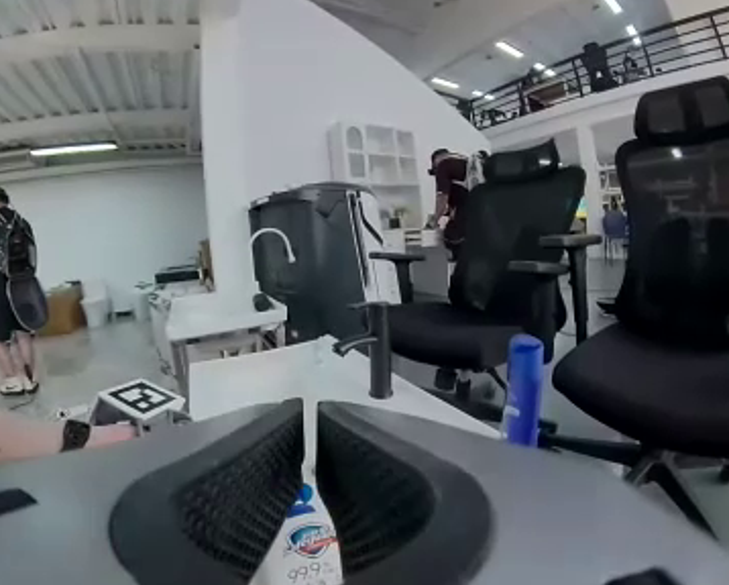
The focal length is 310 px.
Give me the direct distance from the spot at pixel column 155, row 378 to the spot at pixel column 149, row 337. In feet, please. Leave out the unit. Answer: 4.5
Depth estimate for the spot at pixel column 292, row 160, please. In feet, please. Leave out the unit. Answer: 9.0
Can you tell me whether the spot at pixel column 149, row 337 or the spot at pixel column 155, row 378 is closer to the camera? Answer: spot at pixel column 155, row 378
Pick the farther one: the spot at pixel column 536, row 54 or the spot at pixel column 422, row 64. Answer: spot at pixel column 422, row 64
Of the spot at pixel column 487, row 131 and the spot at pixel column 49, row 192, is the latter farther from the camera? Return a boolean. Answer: False
